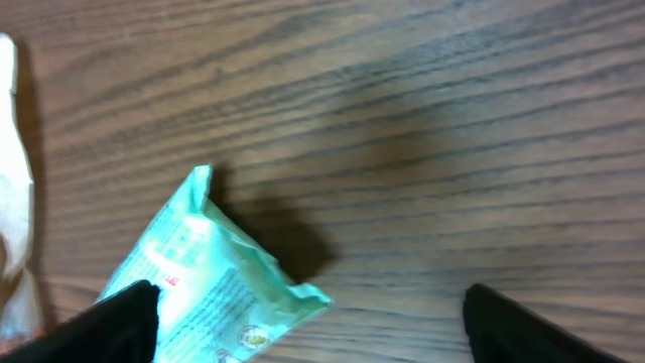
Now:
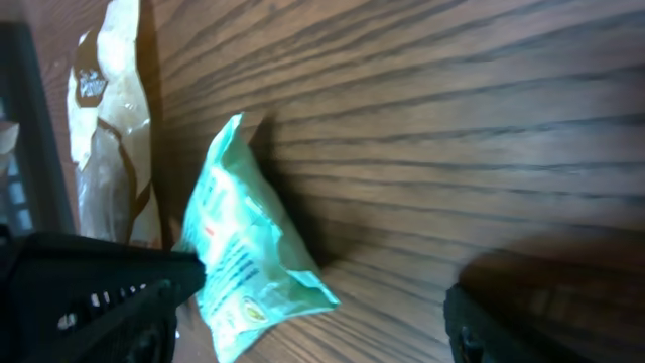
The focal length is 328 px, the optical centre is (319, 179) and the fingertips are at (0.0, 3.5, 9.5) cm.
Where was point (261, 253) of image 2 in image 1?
[257, 282]
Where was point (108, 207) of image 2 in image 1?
out of view
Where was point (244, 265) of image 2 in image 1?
[242, 297]
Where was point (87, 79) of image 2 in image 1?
out of view
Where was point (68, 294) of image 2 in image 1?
out of view
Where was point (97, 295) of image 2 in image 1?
out of view
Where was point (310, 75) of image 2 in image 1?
[263, 128]
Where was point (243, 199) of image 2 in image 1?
[229, 238]
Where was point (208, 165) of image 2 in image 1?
[176, 216]
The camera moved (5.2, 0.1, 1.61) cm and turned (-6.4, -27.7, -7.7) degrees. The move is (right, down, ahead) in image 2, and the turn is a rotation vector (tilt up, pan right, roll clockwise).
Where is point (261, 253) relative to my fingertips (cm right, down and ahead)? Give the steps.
Match in image 1: (257, 282)
Lens distortion: small
Without the rotation = (257, 282) rotated by (6.4, 27.7, 7.7) degrees = (407, 246)
Disparity in x = 407 − 261 = 146 px
Pixels from centre = 407 − 319 = 88 px
Depth = (focal length × move right − pixels from centre × move ahead) ÷ disparity = (328 × 5.2 − 88 × 1.61) ÷ 146 = (1705.6 − 141.68) ÷ 146 = 1563.92 ÷ 146 = 10.7 cm
Right of the camera = (x − centre x) × depth ÷ focal length = (261 − 319) × 10.7 ÷ 328 = -1.9 cm
Down from the camera = (y − centre y) × depth ÷ focal length = (253 − 179) × 10.7 ÷ 328 = 2.4 cm
From the fingertips = (right, down, depth) − fingertips = (-1.9, 2.4, 10.7) − (0.0, 3.5, 9.5) = (-1.9, -1.1, 1.2) cm
Would the fingertips close on that exact spot? no
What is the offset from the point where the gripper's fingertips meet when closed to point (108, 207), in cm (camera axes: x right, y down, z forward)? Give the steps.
Match in image 1: out of view, so can't triangulate
Estimated depth ≈ 22.0 cm
Right of the camera = (x − centre x) × depth ÷ focal length = (108 − 319) × 22.0 ÷ 328 = -14.2 cm
Down from the camera = (y − centre y) × depth ÷ focal length = (207 − 179) × 22.0 ÷ 328 = 1.9 cm
From the fingertips = (right, down, depth) − fingertips = (-14.2, 1.9, 22.0) − (0.0, 3.5, 9.5) = (-14.2, -1.6, 12.5) cm
Would the fingertips close on that exact spot? no
